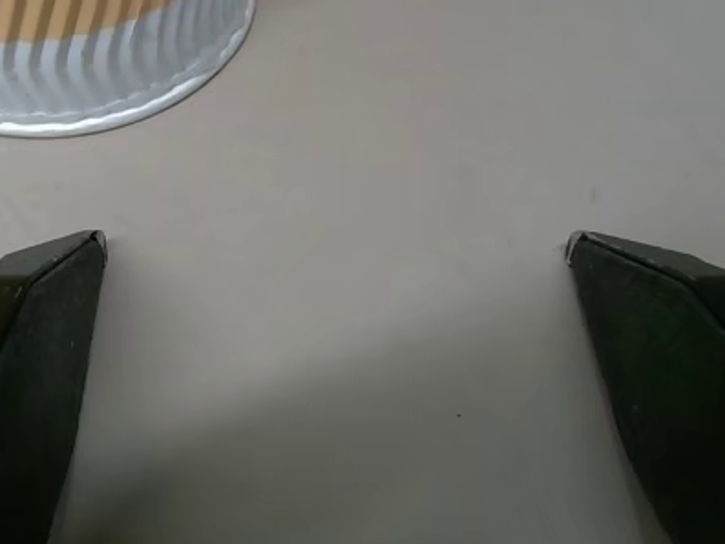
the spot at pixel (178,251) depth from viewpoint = 106 mm
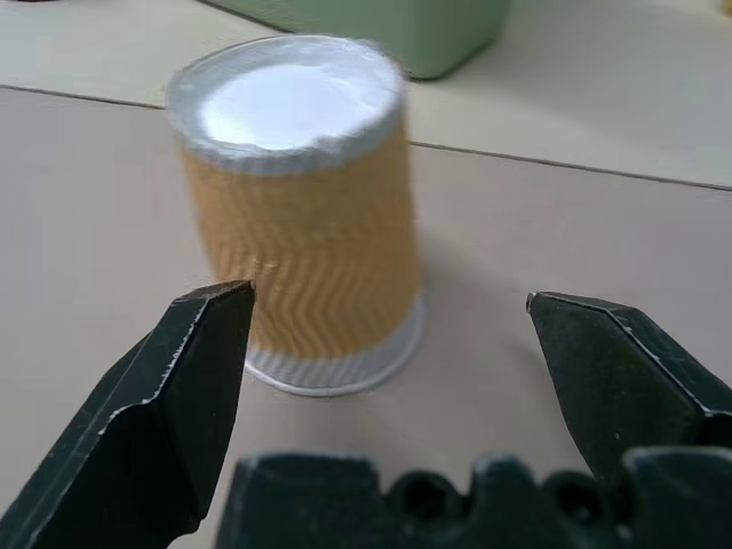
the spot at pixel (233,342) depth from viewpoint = 84 mm
